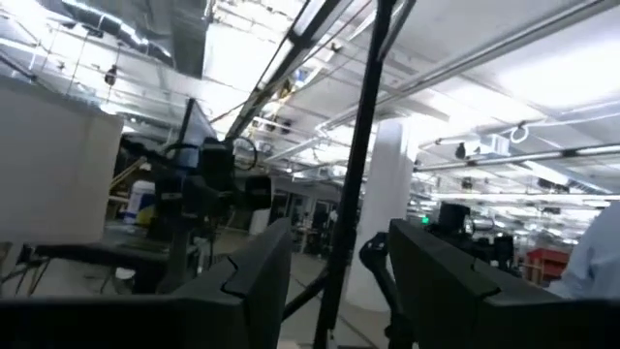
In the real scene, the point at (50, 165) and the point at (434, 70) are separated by 3.01 meters, point to point.
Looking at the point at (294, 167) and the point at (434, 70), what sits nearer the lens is the point at (434, 70).
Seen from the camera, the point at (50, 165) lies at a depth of 0.45 meters.
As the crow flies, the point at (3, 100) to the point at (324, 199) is 4.24 meters.
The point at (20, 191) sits 0.43 meters from the camera.
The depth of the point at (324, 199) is 4.60 meters.
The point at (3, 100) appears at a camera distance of 0.42 meters.
